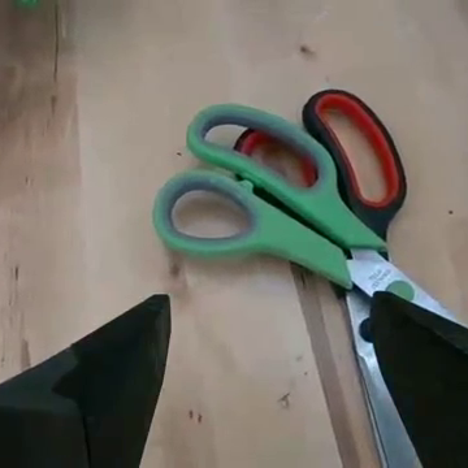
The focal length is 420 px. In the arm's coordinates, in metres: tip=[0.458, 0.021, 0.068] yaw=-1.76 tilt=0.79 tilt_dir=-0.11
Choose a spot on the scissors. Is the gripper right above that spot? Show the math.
Scissors: pixel (338, 247)
Where the gripper would land: (268, 354)
Gap right in the image ≈ 0.031 m
Gap up in the image ≈ 0.041 m
Image right, in the arm's axes = (cos(yaw), sin(yaw)) = (cos(-1.76), sin(-1.76)) = (-0.188, -0.982)
Image up, in the arm's axes = (-sin(yaw), cos(yaw)) = (0.982, -0.188)
Move = gap right · image right + gap up · image up = 0.031 · (-0.188, -0.982) + 0.041 · (0.982, -0.188) = (0.034, -0.038) m
New position = tip + move = (0.458, 0.021) + (0.034, -0.038) = (0.492, -0.017) m
Length of the move = √(0.034² + (-0.038)²) = 0.051 m
Lined up (within 0.02 m)? 0.051 ≥ 0.02, so no
